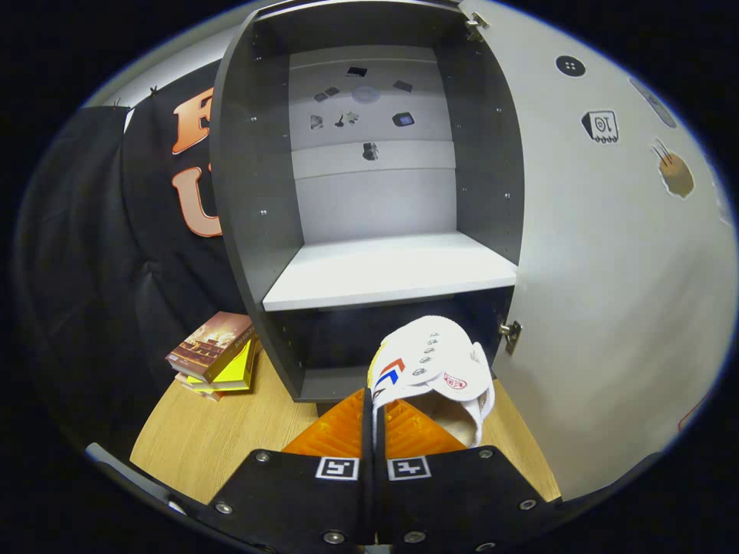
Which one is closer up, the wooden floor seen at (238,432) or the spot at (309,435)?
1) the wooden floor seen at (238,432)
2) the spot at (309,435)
2
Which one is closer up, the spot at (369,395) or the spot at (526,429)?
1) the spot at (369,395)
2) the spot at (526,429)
1
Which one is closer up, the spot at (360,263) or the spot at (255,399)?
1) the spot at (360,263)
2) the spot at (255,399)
1
